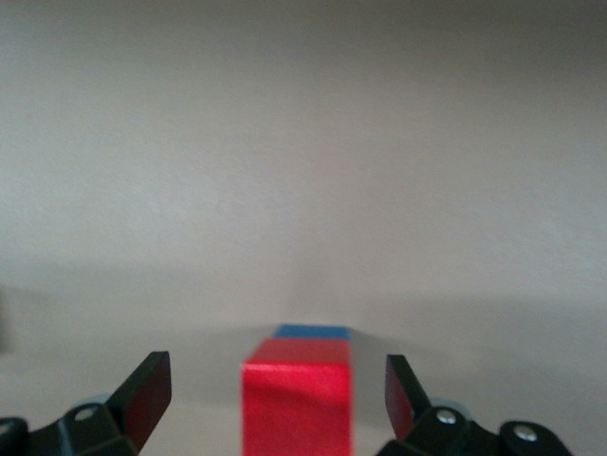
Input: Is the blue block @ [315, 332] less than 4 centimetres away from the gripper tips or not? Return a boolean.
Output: false
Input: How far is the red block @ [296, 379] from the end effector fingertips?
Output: 1.1 centimetres
